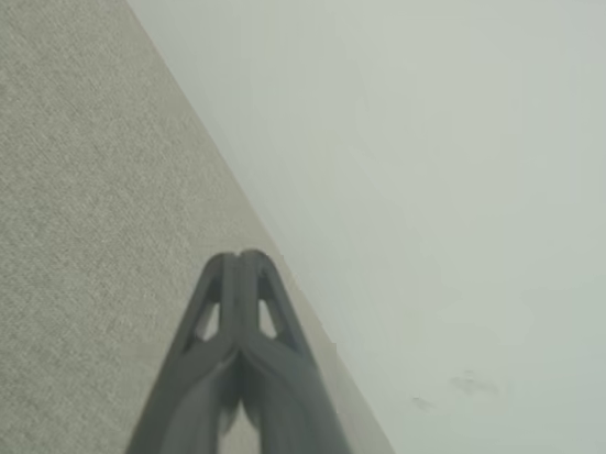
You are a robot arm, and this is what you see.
The spot at pixel [33, 59] sits 24 centimeters from the camera.
Looking at the spot at pixel [204, 191] and the spot at pixel [338, 324], what sits nearer the lens is the spot at pixel [204, 191].
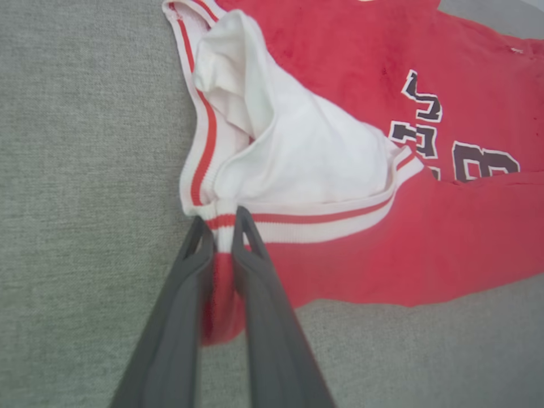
The spot at pixel [355, 54] sits 20 centimeters from the camera.
Looking at the spot at pixel [57, 307] and the spot at pixel [357, 273], what sits nearer the lens is the spot at pixel [57, 307].
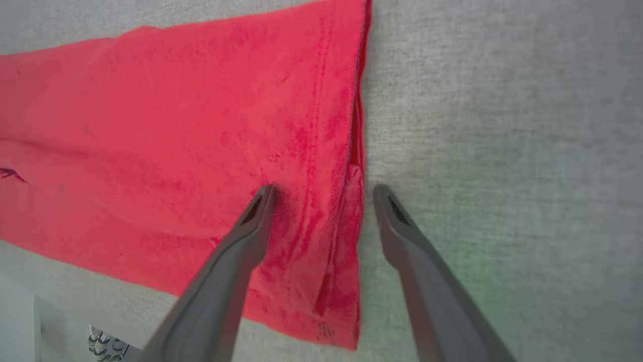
The spot at pixel [554, 308] sits 8 centimeters from the camera.
Looking at the spot at pixel [79, 201] and the spot at pixel [407, 140], what sits nearer the lens is the spot at pixel [407, 140].
